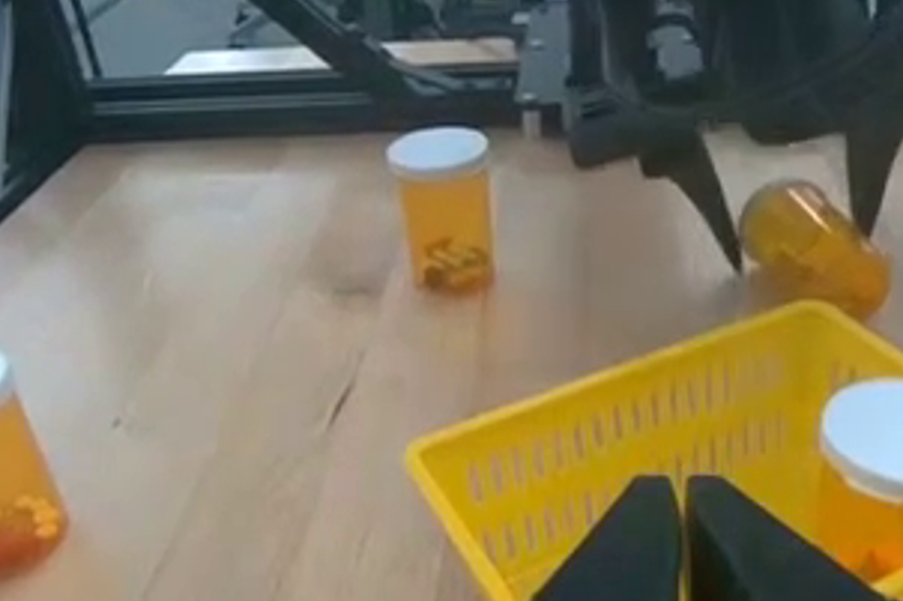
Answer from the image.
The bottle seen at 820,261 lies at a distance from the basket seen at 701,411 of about 0.133 meters.
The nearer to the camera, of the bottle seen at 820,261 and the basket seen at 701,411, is the basket.
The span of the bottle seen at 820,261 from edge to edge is 0.044 meters.
